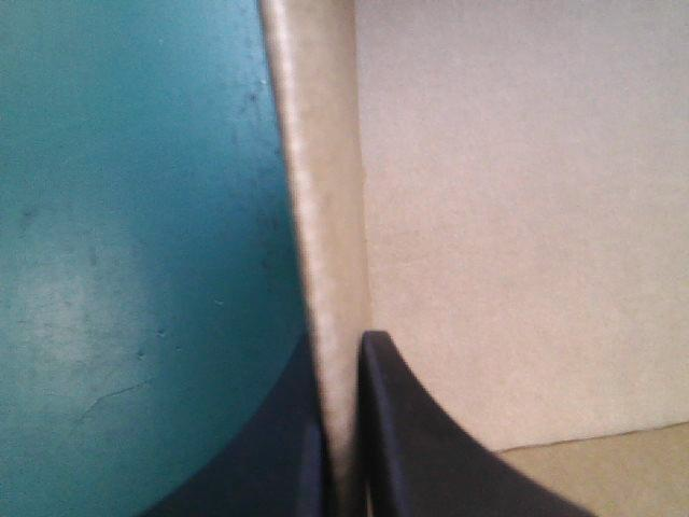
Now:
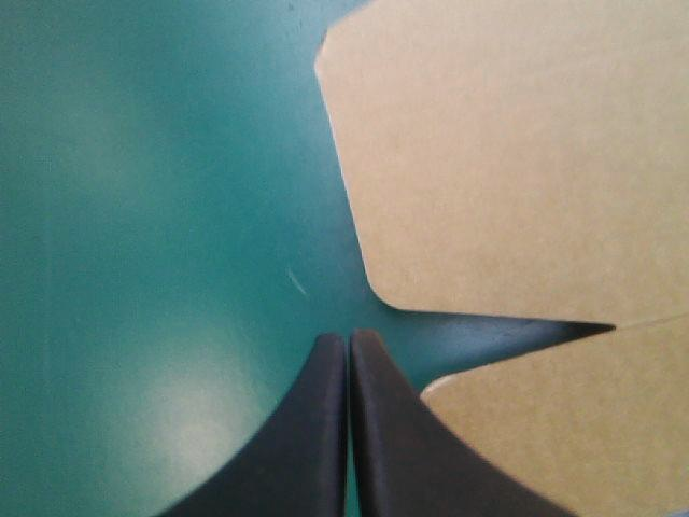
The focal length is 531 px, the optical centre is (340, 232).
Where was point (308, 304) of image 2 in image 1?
out of view
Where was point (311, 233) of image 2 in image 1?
out of view
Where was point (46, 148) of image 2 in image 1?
out of view
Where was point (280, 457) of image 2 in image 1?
on the gripper
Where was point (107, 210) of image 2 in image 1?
out of view
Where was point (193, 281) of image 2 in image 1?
out of view
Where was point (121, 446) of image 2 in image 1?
out of view
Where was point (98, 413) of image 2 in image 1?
out of view
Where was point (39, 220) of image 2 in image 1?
out of view
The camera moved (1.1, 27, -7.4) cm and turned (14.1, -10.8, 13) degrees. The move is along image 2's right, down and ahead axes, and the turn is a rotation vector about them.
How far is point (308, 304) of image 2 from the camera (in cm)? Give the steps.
In image 1: out of view, so can't triangulate
Depth by eye ~ 27.0 cm
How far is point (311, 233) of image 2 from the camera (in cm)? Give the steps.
In image 1: out of view, so can't triangulate
Depth by eye ~ 27.7 cm
